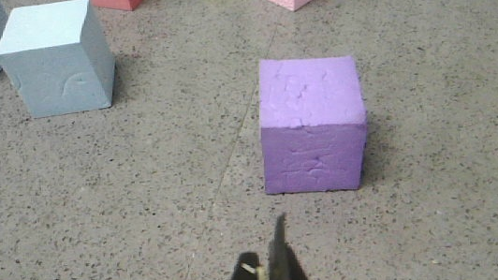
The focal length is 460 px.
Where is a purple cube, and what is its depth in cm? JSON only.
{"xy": [313, 113], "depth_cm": 25.2}
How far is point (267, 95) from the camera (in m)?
0.26
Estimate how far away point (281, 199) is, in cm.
28.8
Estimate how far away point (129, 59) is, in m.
0.40
